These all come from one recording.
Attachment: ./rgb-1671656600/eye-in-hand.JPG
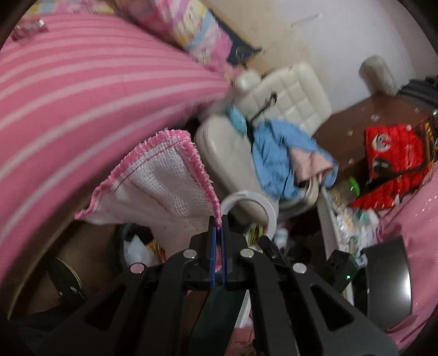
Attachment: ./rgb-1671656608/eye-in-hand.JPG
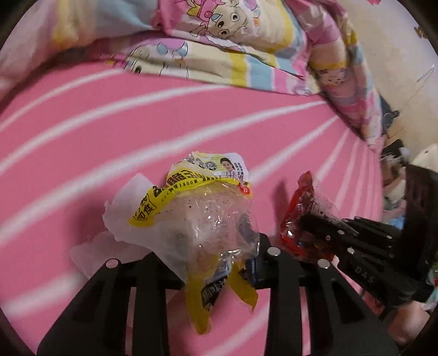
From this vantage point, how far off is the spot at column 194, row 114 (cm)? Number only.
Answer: 17.8
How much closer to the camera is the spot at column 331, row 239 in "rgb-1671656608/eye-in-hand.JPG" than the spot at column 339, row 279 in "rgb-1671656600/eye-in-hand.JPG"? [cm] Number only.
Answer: 3.6
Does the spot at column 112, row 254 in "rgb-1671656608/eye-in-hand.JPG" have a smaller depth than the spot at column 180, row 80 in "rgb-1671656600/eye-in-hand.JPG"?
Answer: Yes.
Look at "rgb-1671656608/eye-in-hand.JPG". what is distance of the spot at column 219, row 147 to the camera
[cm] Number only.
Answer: 17.6
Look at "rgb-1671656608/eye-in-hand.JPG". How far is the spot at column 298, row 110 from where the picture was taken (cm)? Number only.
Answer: 30.2
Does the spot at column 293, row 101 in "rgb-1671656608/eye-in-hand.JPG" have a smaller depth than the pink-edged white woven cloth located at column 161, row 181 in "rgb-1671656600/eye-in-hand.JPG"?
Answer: No.
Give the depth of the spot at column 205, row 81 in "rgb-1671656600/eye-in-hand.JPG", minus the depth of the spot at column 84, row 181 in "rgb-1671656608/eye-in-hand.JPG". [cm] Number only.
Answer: 56.3
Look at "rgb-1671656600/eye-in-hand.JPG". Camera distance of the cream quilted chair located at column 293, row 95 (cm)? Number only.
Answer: 89.4
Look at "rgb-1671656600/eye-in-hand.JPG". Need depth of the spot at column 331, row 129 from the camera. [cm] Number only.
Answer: 103.7
